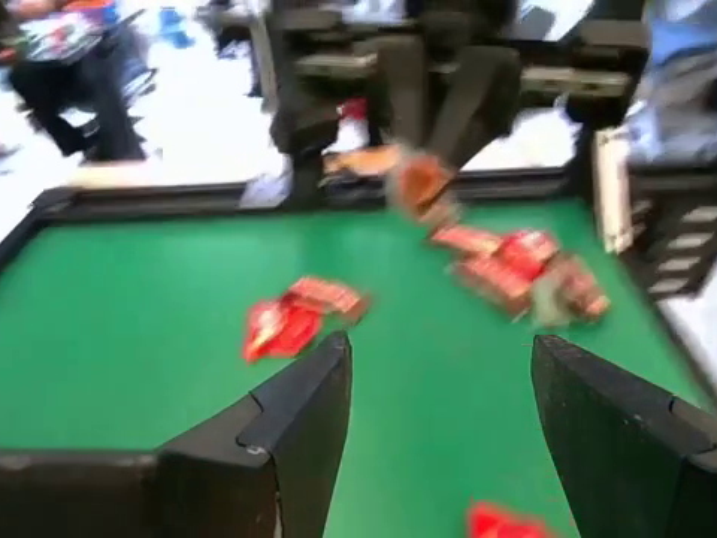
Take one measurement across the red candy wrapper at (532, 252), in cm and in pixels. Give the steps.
Physical size ≈ 5.8 cm
Opposite edges: (506, 234), (547, 263)
Apparent size = sqrt((547 - 506)^2 + (263 - 234)^2) = 50 px
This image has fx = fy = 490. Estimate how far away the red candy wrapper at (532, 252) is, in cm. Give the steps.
Depth = focal length * physical size / apparent size = 490 * 5.8 / 50 = 56.8 cm
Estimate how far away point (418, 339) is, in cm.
46.4
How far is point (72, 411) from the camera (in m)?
0.41
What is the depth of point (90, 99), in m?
1.91
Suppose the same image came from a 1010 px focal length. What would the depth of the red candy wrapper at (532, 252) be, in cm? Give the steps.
Depth = focal length * physical size / apparent size = 1010 * 5.8 / 50 = 117.2 cm
